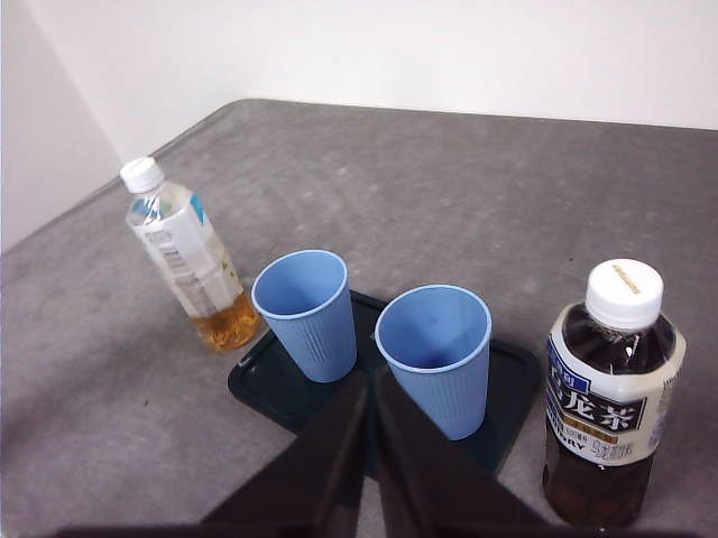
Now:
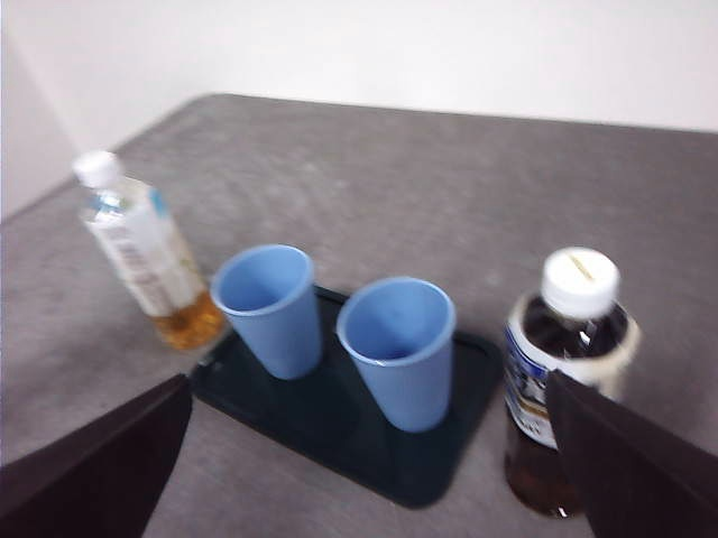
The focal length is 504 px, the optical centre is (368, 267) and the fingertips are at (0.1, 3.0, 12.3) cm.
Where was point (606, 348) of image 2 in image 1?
[652, 362]
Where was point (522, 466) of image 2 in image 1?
[561, 480]
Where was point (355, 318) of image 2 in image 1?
[392, 325]
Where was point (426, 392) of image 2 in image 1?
[464, 401]
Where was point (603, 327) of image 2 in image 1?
[648, 340]
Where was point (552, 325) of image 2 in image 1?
[596, 337]
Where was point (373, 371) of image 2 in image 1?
[410, 378]
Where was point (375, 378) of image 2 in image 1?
[412, 385]
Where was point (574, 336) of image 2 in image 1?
[619, 349]
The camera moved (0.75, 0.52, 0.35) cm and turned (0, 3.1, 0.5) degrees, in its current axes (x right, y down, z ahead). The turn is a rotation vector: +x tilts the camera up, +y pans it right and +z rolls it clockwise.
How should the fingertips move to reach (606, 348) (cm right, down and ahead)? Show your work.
In image 1: (652, 362)
Lens distortion: small
With the camera's turn undone = (652, 362) rotated by (0, -3.1, -0.5) degrees = (618, 357)
Disparity in x = 618 − 606 = 12 px
Pixels from centre = 618 − 368 = 250 px
Depth = (focal length × move right − pixels from centre × move ahead) ÷ disparity = (504 × 0.75 − 250 × 0.35) ÷ 12 = (378 − 87.5) ÷ 12 = 290.5 ÷ 12 = 24.2 cm
Right of the camera ≈ 11.3 cm
Down from the camera ≈ 3.8 cm
From the fingertips = (right, down, depth) − fingertips = (11.3, 3.8, 24.2) − (0.1, 3.0, 12.3) = (11.2, 0.8, 11.9) cm
Would the fingertips close on that exact spot? no
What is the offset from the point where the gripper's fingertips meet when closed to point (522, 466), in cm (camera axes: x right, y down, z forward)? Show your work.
In image 1: (561, 480)
Lens distortion: small
With the camera's turn undone = (561, 480) rotated by (0, -3.1, -0.5) degrees = (532, 474)
Disparity in x = 532 − 522 = 10 px
Pixels from centre = 532 − 368 = 164 px
Depth = (focal length × move right − pixels from centre × move ahead) ÷ disparity = (504 × 0.75 − 164 × 0.35) ÷ 10 = (378 − 57.4) ÷ 10 = 320.6 ÷ 10 = 32.1 cm
Right of the camera = (x − centre x) × depth ÷ focal length = (522 − 368) × 32.1 ÷ 504 = 9.8 cm
Down from the camera = (y − centre y) × depth ÷ focal length = (466 − 267) × 32.1 ÷ 504 = 12.7 cm
From the fingertips = (right, down, depth) − fingertips = (9.8, 12.7, 32.1) − (0.1, 3.0, 12.3) = (9.7, 9.7, 19.8) cm
Would the fingertips close on that exact spot? no
